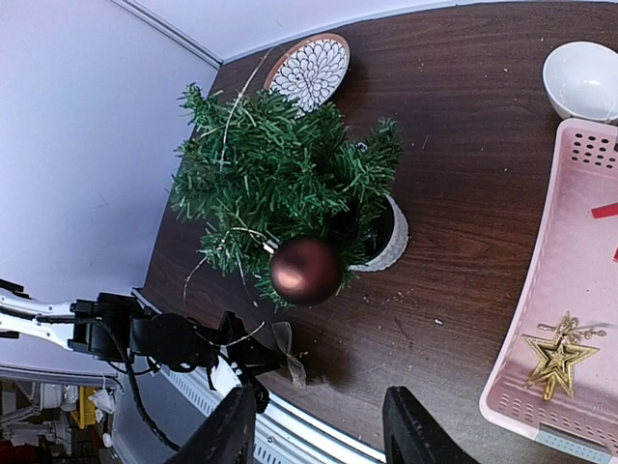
> The ball is fixed in place. Closer to the camera or farther from it: which way does the round patterned disc have to go to reach it?
closer
> Would you say the ball is wider than 0.09 m?
No
